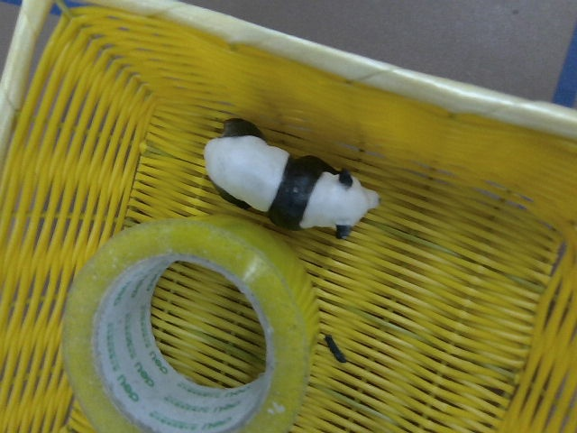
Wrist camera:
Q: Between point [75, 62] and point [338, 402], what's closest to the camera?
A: point [75, 62]
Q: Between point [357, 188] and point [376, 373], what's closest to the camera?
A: point [357, 188]
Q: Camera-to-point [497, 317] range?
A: ~7.9in
